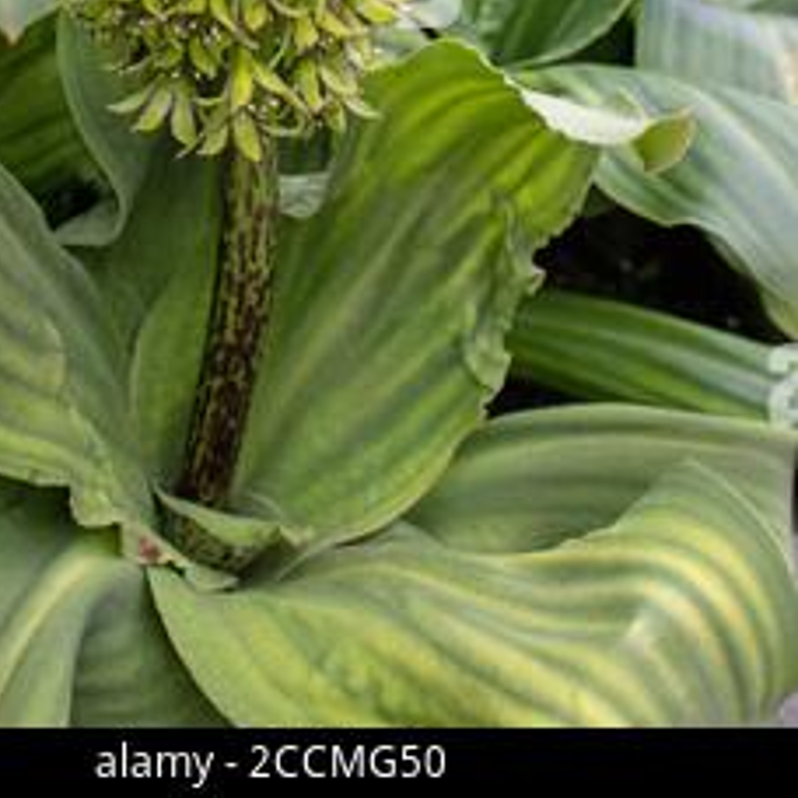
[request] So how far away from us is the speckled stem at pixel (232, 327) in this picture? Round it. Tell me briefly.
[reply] 90 cm, roughly.
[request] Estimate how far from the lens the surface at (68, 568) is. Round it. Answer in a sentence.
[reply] I'd say 85 cm.
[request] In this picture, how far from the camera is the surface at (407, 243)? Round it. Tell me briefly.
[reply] Estimated at 91 cm.
